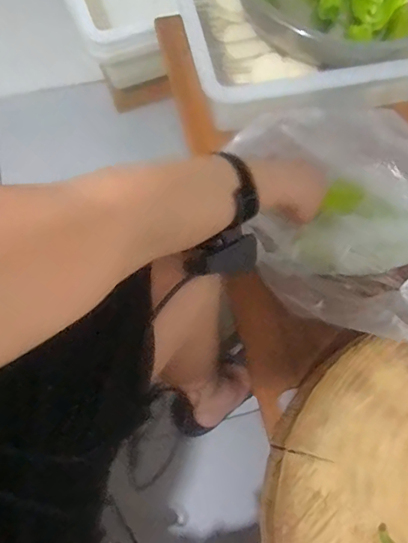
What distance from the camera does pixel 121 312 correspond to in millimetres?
417

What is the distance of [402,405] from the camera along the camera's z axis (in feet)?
1.586

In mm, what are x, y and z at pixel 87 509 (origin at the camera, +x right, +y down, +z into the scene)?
(-111, 225, 419)

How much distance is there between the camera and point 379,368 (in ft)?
1.597

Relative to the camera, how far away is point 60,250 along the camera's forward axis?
0.224 metres

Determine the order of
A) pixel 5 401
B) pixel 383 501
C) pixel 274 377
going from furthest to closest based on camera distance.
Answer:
pixel 274 377, pixel 383 501, pixel 5 401

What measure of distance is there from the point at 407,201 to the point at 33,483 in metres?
0.469

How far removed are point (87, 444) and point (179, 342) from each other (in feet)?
0.432

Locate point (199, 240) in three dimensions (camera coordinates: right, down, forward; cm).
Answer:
(-0.5, -2.7, 37.5)

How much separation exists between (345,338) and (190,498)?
45.1 cm

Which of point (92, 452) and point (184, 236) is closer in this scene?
point (184, 236)

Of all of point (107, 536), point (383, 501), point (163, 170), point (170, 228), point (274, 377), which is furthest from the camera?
point (107, 536)

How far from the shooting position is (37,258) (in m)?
0.210

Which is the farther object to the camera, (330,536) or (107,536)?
(107,536)

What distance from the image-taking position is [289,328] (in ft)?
1.839

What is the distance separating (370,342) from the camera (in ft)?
1.617

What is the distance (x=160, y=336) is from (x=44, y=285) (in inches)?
8.33

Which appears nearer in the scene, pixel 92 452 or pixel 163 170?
pixel 163 170

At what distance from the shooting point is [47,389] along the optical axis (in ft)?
1.281

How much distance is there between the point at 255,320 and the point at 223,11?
45.4 cm

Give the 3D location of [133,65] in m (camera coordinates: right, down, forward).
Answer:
(-0.131, -0.379, 0.793)

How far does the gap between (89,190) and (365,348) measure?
0.357m

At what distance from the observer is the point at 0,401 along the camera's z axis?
36.5 centimetres
